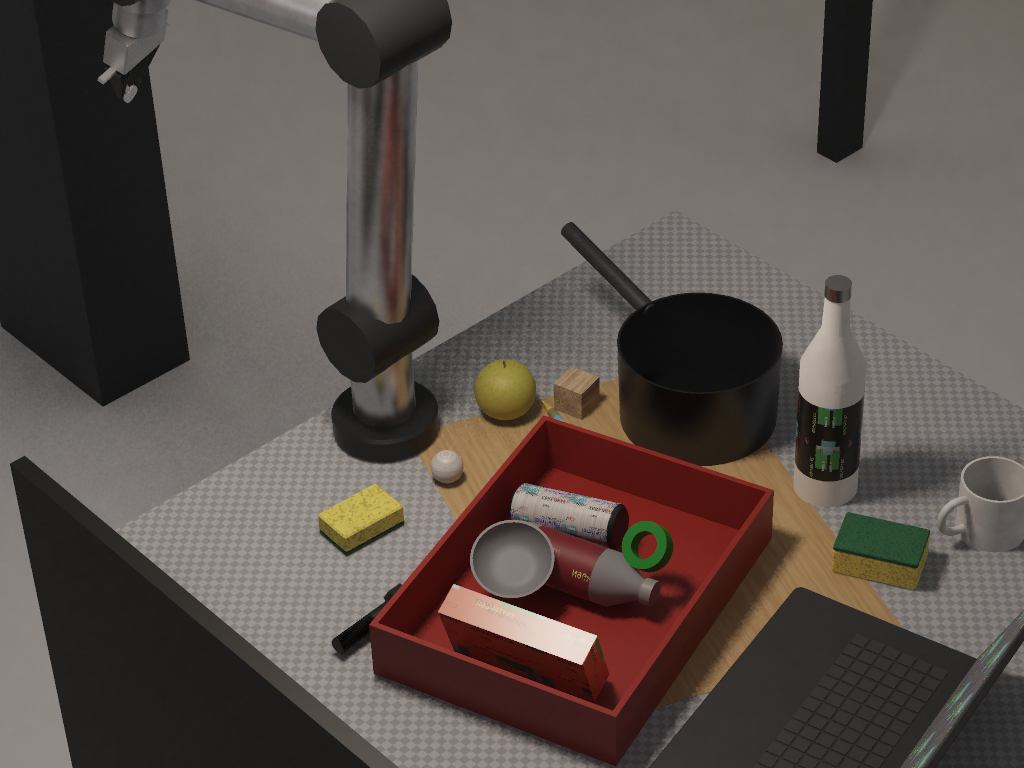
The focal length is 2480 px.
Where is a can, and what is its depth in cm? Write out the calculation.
Location: (571, 514)
Opposite edges: (512, 496), (627, 529)
Size in pixels = sqrt((627 - 512)^2 + (529 - 496)^2) = 120 px
Physical size ≈ 14.0 cm
Distance from the camera = focal length * physical size / size in pixels = 2480 * 14.0 / 120 = 289.3 cm
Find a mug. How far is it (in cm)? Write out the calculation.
Location: (988, 505)
Opposite edges: (980, 458), (980, 549)
Size in pixels = 549 - 458 = 91 px
Physical size ≈ 10.6 cm
Distance from the camera = focal length * physical size / size in pixels = 2480 * 10.6 / 91 = 288.9 cm
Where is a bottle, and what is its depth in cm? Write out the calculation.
Location: (596, 572)
Opposite edges: (580, 597), (598, 545)
Size in pixels = sqrt((598 - 580)^2 + (597 - 545)^2) = 55 px
Physical size ≈ 6.2 cm
Distance from the camera = focal length * physical size / size in pixels = 2480 * 6.2 / 55 = 279.6 cm
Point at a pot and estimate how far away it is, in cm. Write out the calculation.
Location: (692, 361)
Opposite edges: (623, 428), (684, 293)
Size in pixels = sqrt((684 - 623)^2 + (428 - 293)^2) = 148 px
Physical size ≈ 19.1 cm
Distance from the camera = focal length * physical size / size in pixels = 2480 * 19.1 / 148 = 320.1 cm
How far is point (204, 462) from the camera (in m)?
4.406
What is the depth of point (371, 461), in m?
3.015
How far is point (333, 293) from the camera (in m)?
4.788
